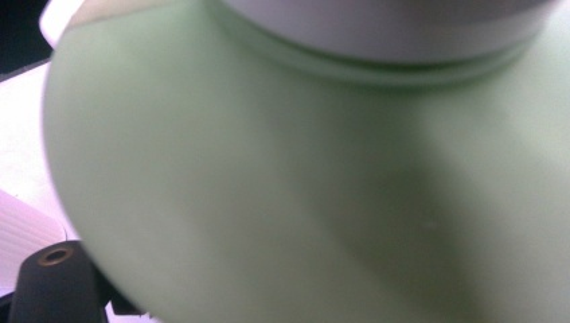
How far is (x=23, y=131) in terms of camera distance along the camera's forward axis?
11.43 inches

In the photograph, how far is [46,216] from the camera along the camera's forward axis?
22.6 centimetres

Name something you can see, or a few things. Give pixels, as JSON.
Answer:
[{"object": "green bottle", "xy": [269, 189]}]

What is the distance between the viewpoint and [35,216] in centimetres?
21.0
